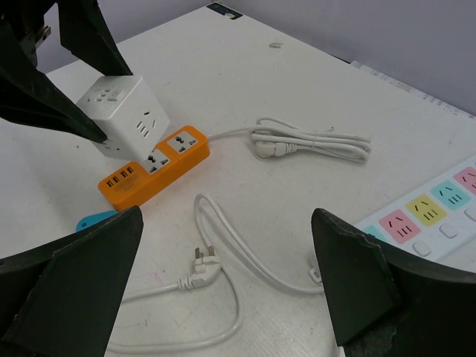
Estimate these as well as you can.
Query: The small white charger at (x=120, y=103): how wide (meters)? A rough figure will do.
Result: 0.06
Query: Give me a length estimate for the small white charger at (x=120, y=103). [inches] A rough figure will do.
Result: 3
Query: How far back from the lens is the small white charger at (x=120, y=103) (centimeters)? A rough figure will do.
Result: 25
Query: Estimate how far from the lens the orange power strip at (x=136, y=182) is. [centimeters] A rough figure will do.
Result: 38
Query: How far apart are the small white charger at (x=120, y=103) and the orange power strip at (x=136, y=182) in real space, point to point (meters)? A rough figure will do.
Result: 0.15
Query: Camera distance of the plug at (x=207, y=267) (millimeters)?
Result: 316
